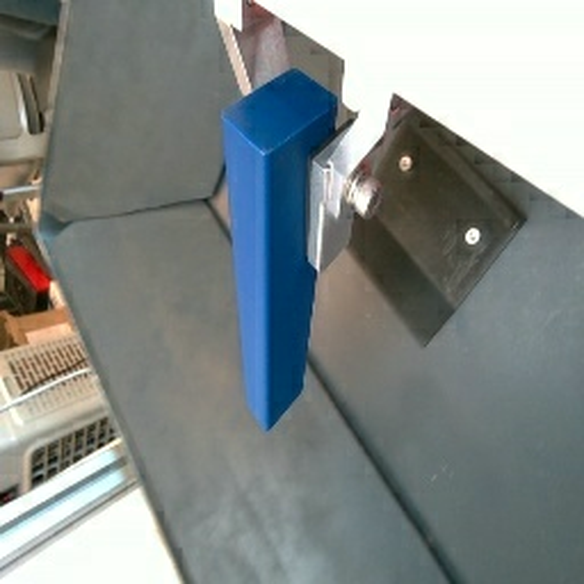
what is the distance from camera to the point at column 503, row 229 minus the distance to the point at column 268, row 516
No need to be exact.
-3 inches
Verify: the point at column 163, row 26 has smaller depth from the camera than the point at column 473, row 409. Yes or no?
no
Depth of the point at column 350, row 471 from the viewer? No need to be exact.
15 inches
